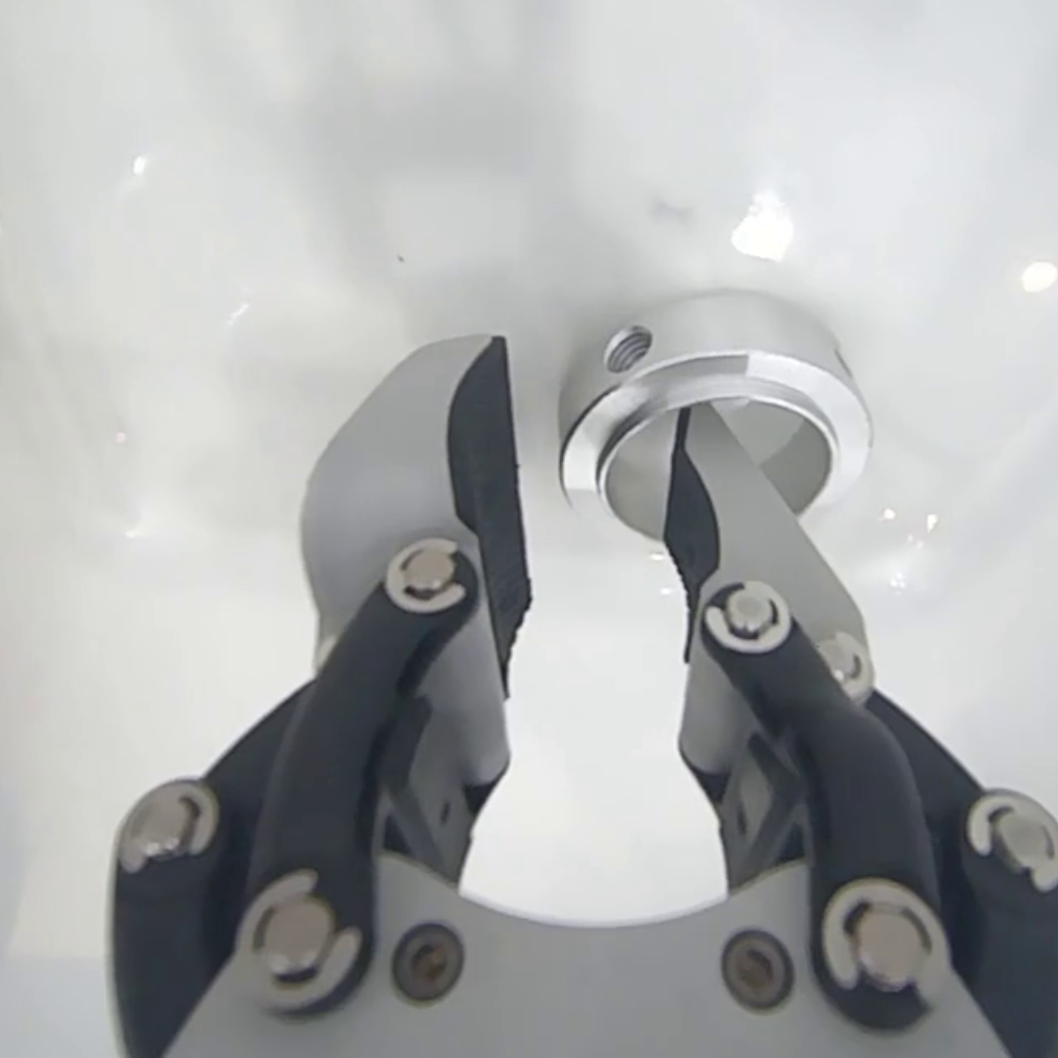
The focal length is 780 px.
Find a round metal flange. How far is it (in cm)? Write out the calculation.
Location: (750, 356)
Endpoints: (562, 434), (855, 386)
Apparent span = sqrt((855 - 562)**2 + (434 - 386)**2) = 297 px
Real span ~ 4.4 cm
Depth = focal length * real span / apparent span = 780 * 4.4 / 297 = 11.6 cm
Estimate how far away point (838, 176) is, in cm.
10.3
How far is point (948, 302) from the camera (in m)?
0.119
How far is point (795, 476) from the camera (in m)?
0.128
